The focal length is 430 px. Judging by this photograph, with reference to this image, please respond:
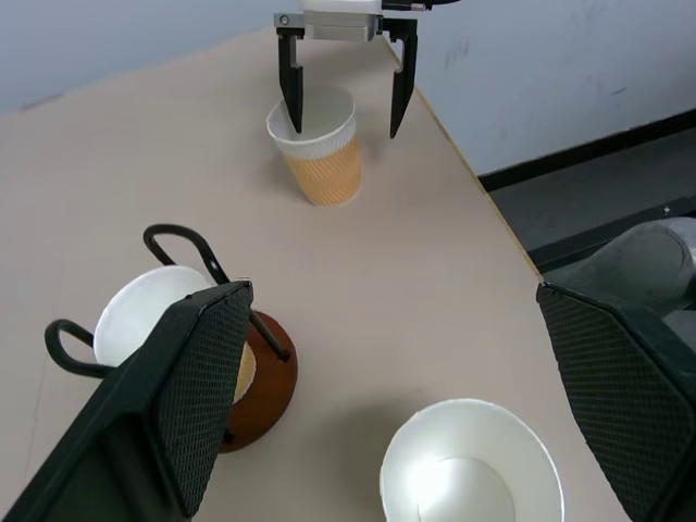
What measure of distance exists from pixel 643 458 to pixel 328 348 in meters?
0.263

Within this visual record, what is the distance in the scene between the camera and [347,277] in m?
0.351

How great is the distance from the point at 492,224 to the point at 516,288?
0.062m

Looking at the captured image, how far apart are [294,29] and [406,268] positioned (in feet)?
0.644

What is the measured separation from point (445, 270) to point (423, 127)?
0.550ft

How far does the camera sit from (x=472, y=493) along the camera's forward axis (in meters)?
0.248

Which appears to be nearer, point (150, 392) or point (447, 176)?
point (150, 392)

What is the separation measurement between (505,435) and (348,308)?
0.511ft

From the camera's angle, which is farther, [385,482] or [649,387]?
[385,482]

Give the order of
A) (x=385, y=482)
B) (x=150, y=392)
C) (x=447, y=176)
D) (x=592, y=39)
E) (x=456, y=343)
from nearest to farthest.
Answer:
(x=150, y=392) < (x=385, y=482) < (x=456, y=343) < (x=447, y=176) < (x=592, y=39)

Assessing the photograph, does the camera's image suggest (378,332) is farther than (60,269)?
No

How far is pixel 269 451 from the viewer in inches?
11.36

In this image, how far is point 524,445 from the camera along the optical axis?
0.654 feet

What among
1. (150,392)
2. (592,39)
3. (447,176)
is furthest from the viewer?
(592,39)

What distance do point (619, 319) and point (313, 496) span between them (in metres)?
0.248

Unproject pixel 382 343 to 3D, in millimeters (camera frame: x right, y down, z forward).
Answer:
(24, 59, 315)

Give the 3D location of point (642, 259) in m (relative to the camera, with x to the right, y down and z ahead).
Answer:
(0.302, -0.004, 0.439)

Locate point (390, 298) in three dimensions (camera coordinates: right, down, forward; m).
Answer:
(0.032, 0.028, 0.334)

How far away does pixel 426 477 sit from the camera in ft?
0.817

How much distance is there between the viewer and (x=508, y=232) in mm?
346

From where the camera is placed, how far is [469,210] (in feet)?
1.198

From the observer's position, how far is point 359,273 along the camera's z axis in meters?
0.351

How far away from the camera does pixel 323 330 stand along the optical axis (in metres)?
0.330
